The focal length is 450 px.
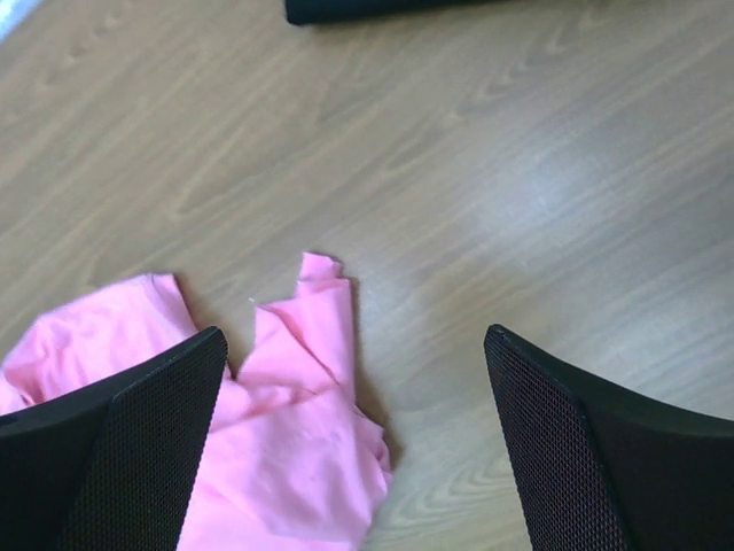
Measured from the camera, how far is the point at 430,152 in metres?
0.301

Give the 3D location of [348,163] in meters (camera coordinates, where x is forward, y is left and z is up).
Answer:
(0.317, 0.016, 0.080)

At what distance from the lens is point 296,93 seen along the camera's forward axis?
1.068ft

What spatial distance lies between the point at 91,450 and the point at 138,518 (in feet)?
0.084

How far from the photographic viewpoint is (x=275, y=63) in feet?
1.080

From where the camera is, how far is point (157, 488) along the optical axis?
0.103 meters

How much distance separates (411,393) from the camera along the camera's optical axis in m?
0.310

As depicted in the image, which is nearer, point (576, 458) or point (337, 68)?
point (576, 458)

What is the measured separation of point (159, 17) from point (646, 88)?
14.06 inches

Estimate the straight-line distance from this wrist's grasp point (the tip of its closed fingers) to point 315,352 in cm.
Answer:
16.6

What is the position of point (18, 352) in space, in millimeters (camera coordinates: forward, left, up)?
(387, 305, -65)

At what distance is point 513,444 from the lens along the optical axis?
0.122 metres

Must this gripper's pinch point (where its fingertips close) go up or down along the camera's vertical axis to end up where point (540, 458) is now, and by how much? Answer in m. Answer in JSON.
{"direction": "down", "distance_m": 0.022}

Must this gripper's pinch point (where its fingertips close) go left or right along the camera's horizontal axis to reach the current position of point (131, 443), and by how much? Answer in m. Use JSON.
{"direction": "left", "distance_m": 0.043}

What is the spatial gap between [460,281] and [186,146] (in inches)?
9.29

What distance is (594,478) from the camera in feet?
0.254

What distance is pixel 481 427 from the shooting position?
0.298m

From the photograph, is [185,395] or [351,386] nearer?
[185,395]

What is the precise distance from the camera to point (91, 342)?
0.382 metres

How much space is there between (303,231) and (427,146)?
10.5 cm

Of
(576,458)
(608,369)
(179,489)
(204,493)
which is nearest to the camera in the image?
(576,458)

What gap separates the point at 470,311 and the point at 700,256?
137 millimetres

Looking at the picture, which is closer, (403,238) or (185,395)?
(185,395)

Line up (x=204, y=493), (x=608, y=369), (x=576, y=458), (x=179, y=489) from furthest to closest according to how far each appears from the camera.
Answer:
(x=204, y=493) > (x=608, y=369) > (x=179, y=489) > (x=576, y=458)

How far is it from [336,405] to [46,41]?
39.7 cm

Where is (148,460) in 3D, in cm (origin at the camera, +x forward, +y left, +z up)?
(9.9, 4.9, -4.1)

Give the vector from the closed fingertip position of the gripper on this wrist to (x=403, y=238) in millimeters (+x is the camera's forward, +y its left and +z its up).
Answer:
(159, -29, 47)
